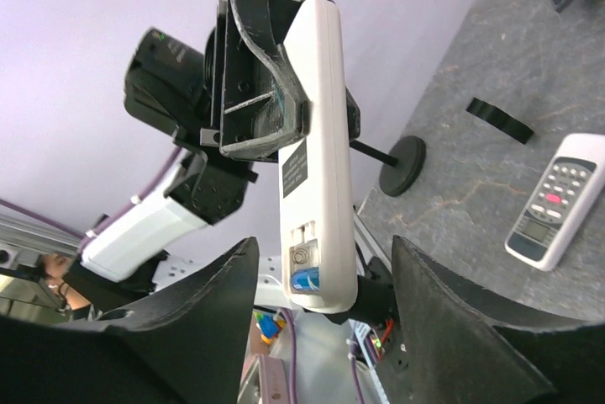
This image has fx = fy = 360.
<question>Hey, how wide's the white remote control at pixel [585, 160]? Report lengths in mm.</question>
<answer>About 52mm.</answer>
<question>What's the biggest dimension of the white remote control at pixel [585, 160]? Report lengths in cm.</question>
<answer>About 13.3cm.</answer>
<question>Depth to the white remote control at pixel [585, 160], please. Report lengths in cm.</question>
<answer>About 32.8cm.</answer>
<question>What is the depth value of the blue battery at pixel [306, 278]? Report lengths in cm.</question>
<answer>About 14.9cm.</answer>
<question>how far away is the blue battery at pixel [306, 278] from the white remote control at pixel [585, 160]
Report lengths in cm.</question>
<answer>About 31.0cm.</answer>
